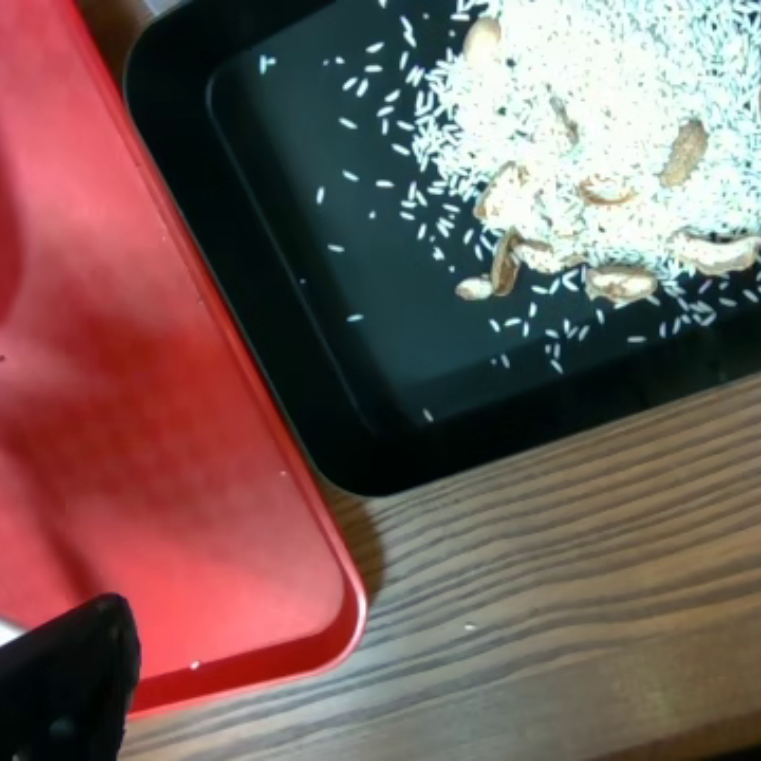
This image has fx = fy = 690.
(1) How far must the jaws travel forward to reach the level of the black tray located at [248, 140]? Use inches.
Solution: approx. 8.3 in
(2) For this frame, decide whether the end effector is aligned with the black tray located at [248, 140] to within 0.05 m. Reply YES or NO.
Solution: NO
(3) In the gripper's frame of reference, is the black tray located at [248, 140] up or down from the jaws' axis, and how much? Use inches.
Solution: up: 1.8 in
